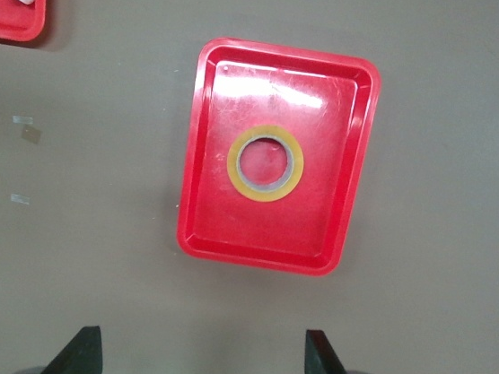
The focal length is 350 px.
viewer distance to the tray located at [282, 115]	21.0 inches
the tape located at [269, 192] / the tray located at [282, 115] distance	4.7 inches
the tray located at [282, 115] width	10.3 inches
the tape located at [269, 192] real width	4.7 inches
